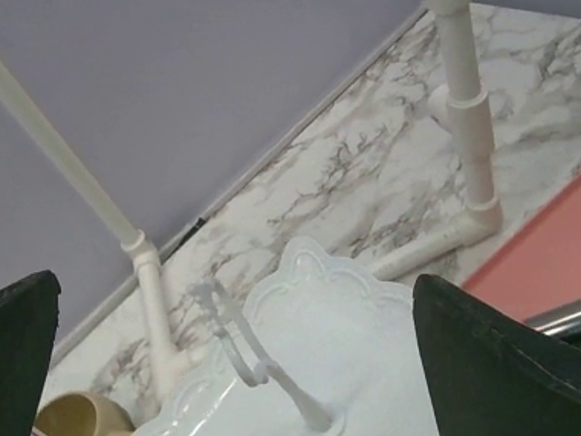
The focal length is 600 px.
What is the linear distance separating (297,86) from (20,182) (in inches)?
15.42

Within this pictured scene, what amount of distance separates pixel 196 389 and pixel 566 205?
453 millimetres

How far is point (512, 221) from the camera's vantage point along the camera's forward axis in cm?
62.1

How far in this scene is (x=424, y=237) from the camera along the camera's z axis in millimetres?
614

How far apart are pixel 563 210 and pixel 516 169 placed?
0.08 meters

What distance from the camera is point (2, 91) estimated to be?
56.2 centimetres

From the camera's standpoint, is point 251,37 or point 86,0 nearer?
point 86,0

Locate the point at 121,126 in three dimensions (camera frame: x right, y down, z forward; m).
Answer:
(-0.197, -0.107, 0.689)

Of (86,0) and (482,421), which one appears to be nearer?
(482,421)

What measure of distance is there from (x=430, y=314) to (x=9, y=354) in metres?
0.09

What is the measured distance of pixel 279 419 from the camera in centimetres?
28.1

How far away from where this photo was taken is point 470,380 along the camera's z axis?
11.2 cm

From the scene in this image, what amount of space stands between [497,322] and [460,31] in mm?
389

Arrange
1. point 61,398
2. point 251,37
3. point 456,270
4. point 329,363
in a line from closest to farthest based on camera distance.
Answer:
point 329,363 < point 61,398 < point 456,270 < point 251,37

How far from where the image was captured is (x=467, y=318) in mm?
114

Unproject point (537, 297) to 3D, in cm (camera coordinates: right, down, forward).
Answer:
(22.4, 7.2, 55.4)

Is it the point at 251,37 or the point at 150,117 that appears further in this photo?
the point at 251,37

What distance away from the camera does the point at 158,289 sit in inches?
27.86

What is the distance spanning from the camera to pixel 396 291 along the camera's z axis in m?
0.29

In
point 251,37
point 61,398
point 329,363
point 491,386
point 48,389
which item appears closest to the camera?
point 491,386

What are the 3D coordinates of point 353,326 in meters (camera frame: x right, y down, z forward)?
(0.031, 0.053, 0.297)

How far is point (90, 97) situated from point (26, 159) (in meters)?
0.10

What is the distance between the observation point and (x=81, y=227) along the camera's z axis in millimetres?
704
